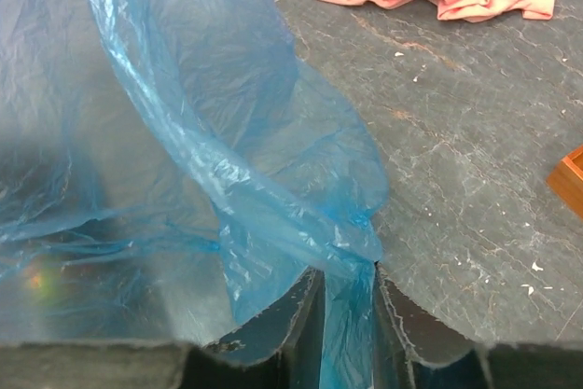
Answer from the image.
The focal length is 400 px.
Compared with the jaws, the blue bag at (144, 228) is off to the left.
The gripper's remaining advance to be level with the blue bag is 8.1 in.
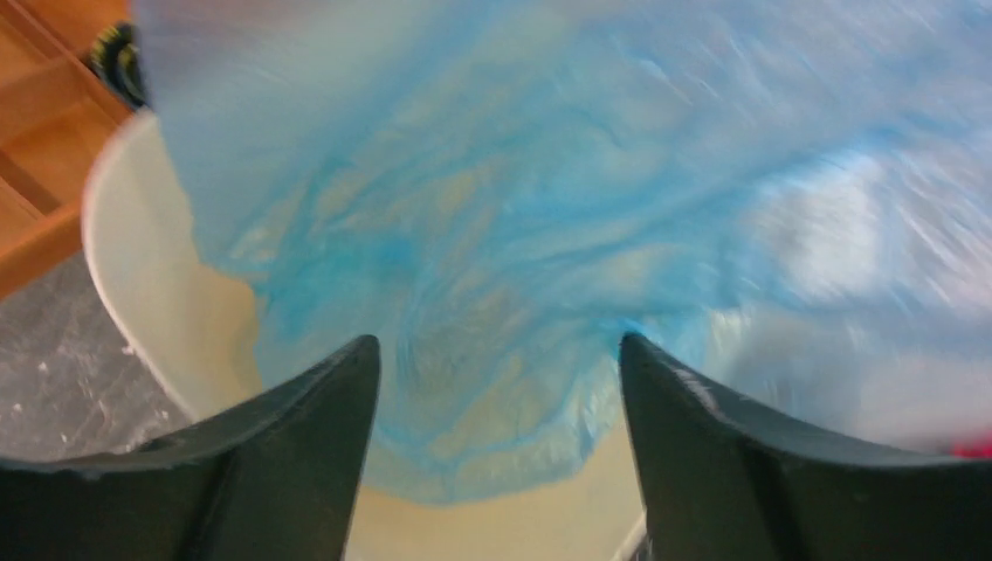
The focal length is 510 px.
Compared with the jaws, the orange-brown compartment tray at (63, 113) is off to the left.
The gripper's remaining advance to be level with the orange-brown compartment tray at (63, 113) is 9.4 in.
